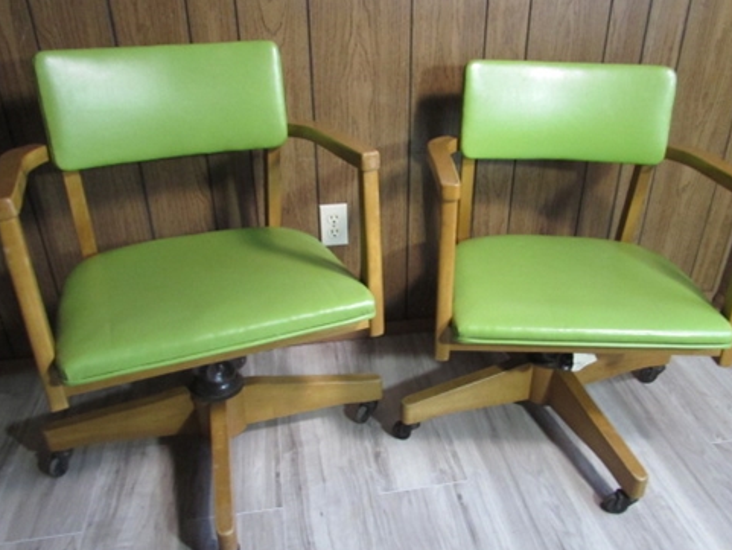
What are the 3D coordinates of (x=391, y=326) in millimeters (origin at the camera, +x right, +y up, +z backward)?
(76, -151, -1772)

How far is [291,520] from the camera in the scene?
48.0 inches

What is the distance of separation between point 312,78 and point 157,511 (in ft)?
3.25

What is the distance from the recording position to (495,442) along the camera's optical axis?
1386mm

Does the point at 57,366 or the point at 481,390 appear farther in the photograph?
the point at 481,390

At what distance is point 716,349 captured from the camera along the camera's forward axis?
42.3 inches

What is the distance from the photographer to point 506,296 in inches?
45.0

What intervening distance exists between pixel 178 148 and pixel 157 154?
0.14ft

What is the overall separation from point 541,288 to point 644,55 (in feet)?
2.43

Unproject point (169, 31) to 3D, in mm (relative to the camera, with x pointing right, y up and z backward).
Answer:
(-418, 520, -1333)

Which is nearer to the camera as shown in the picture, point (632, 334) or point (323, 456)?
point (632, 334)

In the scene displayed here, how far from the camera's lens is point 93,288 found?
3.70ft

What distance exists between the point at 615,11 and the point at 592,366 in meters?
0.85

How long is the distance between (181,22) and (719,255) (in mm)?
1612

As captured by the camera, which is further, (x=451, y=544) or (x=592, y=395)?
(x=592, y=395)

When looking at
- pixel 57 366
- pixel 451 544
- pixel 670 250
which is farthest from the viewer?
pixel 670 250

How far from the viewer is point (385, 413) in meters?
1.48

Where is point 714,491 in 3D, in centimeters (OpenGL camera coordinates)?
(74, -46, -125)

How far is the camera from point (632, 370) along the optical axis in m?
1.57

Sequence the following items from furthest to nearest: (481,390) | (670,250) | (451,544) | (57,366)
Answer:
(670,250) > (481,390) > (451,544) > (57,366)

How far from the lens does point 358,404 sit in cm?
145

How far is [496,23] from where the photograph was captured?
4.63ft

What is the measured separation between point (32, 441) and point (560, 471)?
119 cm
